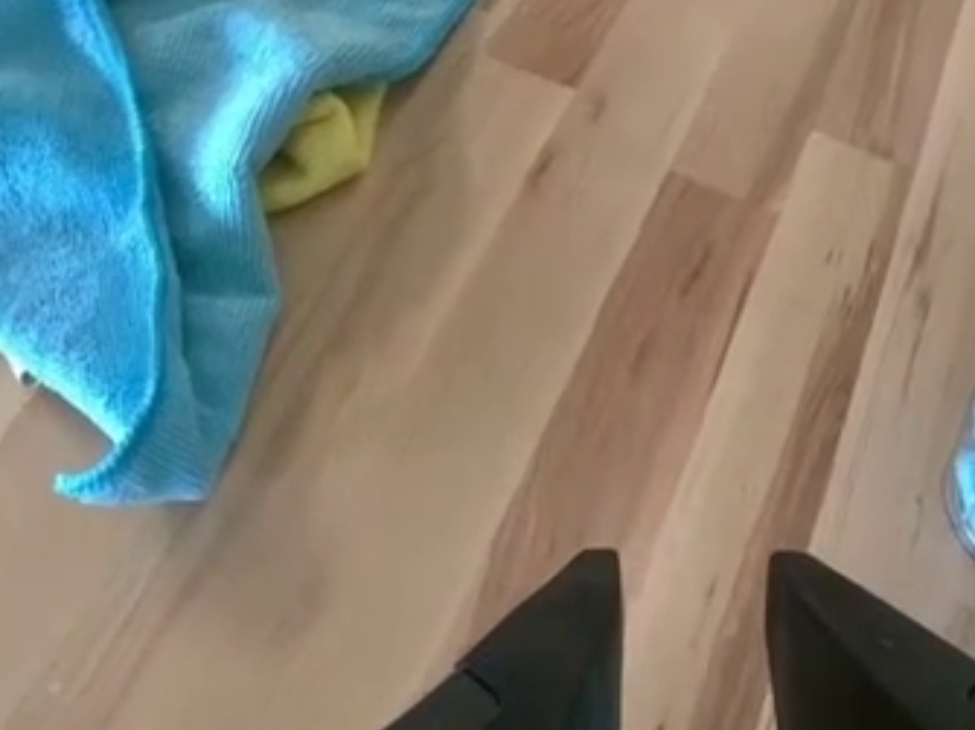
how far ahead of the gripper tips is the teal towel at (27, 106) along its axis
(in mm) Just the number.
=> 182
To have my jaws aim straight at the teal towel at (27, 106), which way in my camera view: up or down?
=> up
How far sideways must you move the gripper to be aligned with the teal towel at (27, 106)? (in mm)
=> left by 178
